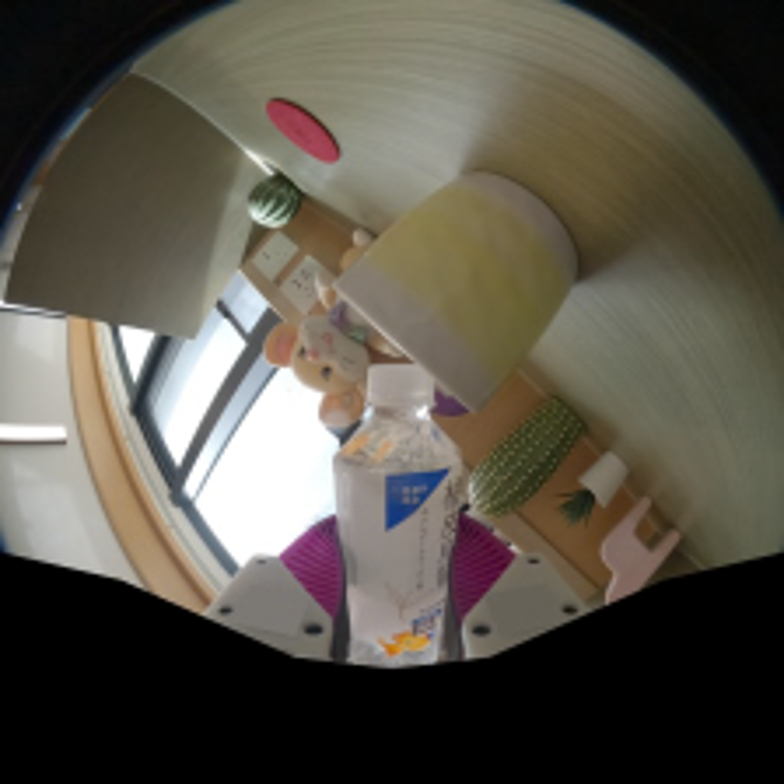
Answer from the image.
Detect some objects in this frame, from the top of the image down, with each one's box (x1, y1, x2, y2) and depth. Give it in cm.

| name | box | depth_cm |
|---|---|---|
| green cactus plush | [248, 172, 301, 228] | 41.0 |
| yellow white lampshade | [336, 172, 578, 410] | 10.8 |
| plush mouse toy | [262, 231, 466, 430] | 40.7 |
| white calendar block | [252, 231, 298, 280] | 54.8 |
| white calendar block | [280, 256, 326, 315] | 52.7 |
| green cactus plush | [469, 399, 584, 518] | 35.5 |
| small potted plant | [560, 452, 630, 525] | 31.1 |

